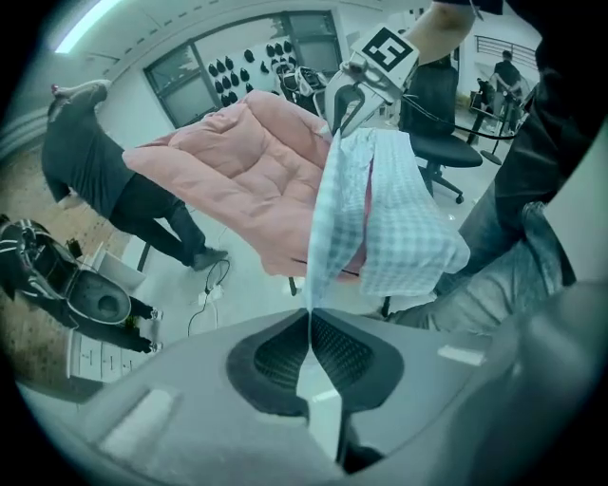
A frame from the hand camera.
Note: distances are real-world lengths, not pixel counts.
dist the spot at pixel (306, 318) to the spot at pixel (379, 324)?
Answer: Best guess: 0.051 meters.
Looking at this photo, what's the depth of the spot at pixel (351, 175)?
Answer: Its depth is about 0.409 meters.
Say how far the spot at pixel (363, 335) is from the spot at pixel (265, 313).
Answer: About 0.843 meters, straight-line.
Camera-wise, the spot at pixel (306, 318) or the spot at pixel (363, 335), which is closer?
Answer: Should be the spot at pixel (363, 335).
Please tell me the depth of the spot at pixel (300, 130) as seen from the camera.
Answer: Somewhere near 0.512 meters.
